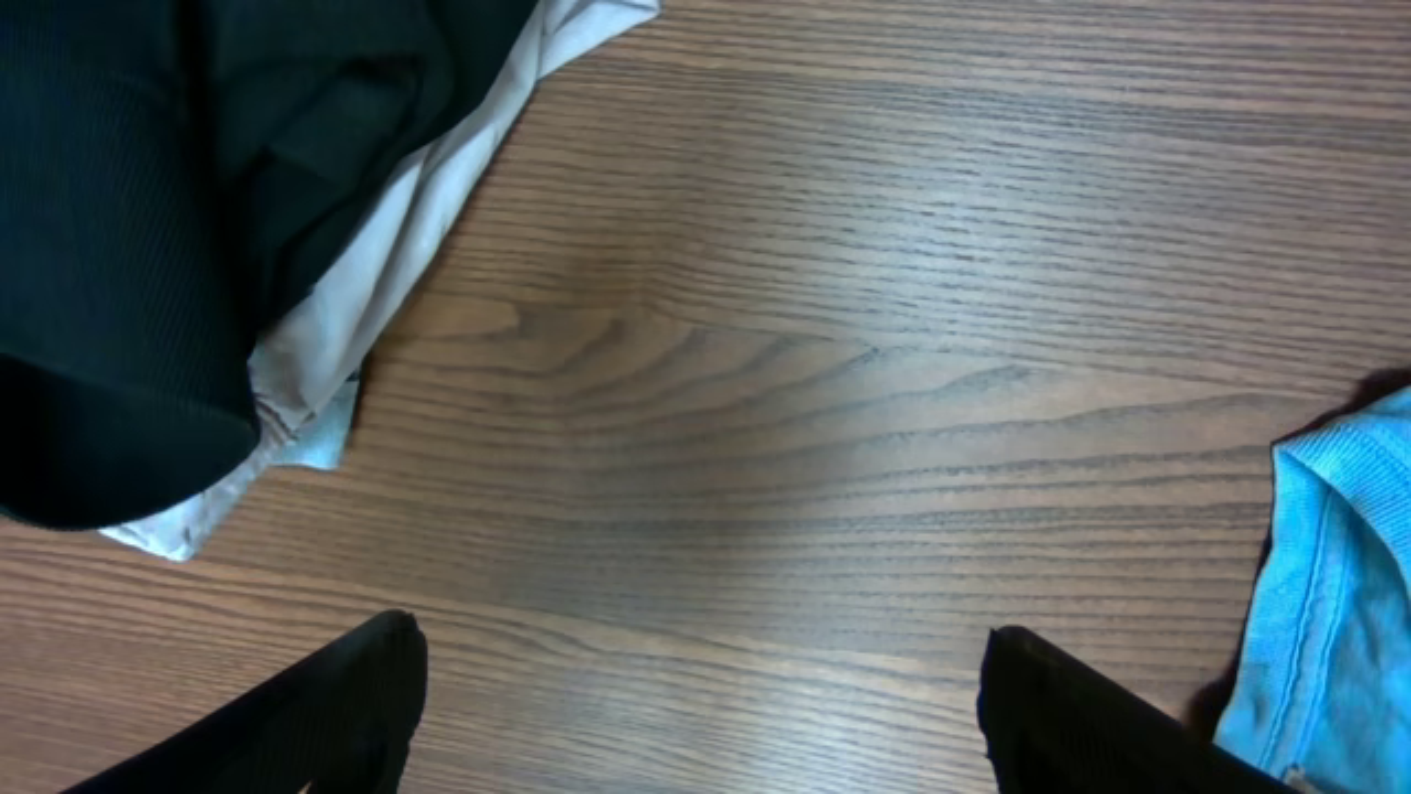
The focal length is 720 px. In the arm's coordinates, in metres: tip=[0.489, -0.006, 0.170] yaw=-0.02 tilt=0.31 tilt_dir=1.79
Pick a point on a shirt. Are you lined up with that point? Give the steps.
Shirt: pixel (1345, 596)
Going straight down, the gripper lands at: (742, 417)
Offset right in the image ≈ 0.218 m
Offset up in the image ≈ -0.059 m
Image right, in the arm's axes = (cos(yaw), sin(yaw)) = (cos(-0.02), sin(-0.02)) = (1.000, -0.020)
Image up, in the arm's axes = (-sin(yaw), cos(yaw)) = (0.020, 1.000)
Move = offset right * image right + offset up * image up = 0.218 * (1.000, -0.020) + (-0.059) * (0.020, 1.000) = (0.217, -0.063) m
Goal = tip + move = (0.489, -0.006) + (0.217, -0.063) = (0.706, -0.069) m
Length of the move = sqrt(0.217^2 + (-0.063)^2) = 0.226 m
Lined up (within 0.02 m)? 0.226 >= 0.02, so no
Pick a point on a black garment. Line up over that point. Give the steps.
Black garment: pixel (153, 221)
Going straight down, the gripper lands at: (742, 417)
Offset right in the image ≈ -0.114 m
Offset up in the image ≈ 0.061 m
Image right, in the arm's axes = (cos(yaw), sin(yaw)) = (cos(-0.02), sin(-0.02)) = (1.000, -0.020)
Image up, in the arm's axes = (-sin(yaw), cos(yaw)) = (0.020, 1.000)
Move = offset right * image right + offset up * image up = -0.114 * (1.000, -0.020) + 0.061 * (0.020, 1.000) = (-0.113, 0.063) m
Goal = tip + move = (0.489, -0.006) + (-0.113, 0.063) = (0.376, 0.057) m
Length of the move = sqrt((-0.113)^2 + 0.063^2) = 0.129 m
Lined up before moving (within 0.02 m)? 0.129 >= 0.02, so no
